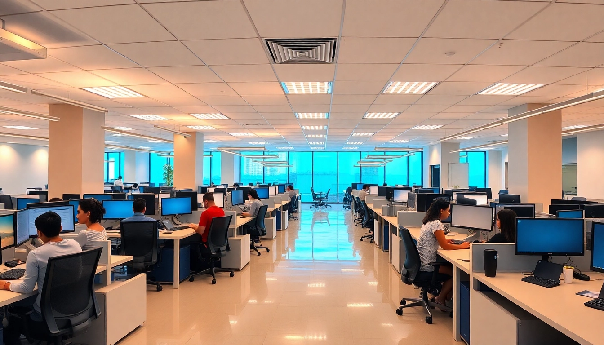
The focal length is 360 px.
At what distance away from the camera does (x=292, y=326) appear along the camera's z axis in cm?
354

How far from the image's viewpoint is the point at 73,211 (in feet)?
13.9

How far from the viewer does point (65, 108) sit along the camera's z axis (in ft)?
24.1

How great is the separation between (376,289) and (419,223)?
158 cm

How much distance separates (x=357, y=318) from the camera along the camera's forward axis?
3750 millimetres

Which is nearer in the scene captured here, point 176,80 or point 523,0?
point 523,0

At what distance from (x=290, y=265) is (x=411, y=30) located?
13.4ft

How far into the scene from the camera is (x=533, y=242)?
9.53ft

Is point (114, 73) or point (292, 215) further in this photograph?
point (292, 215)

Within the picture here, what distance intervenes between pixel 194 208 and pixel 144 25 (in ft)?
11.7

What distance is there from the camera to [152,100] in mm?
6914

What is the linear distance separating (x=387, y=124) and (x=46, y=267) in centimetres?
866

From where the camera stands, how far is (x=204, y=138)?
44.8 ft

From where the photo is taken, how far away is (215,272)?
18.4 feet

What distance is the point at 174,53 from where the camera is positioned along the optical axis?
429 centimetres

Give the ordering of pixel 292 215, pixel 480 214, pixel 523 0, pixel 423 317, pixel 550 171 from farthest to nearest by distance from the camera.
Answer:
pixel 292 215 → pixel 550 171 → pixel 480 214 → pixel 423 317 → pixel 523 0

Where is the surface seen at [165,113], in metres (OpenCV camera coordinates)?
(-3.19, -1.37, 8.35)

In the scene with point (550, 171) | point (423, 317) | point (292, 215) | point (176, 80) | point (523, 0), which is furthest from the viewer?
point (292, 215)

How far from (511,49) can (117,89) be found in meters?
5.87

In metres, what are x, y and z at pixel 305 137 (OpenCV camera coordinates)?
(0.14, -1.31, 13.39)

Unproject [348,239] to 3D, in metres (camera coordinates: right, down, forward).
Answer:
(1.12, 1.63, 8.66)

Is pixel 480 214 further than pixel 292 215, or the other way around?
pixel 292 215

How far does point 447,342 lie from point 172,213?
4.40 m
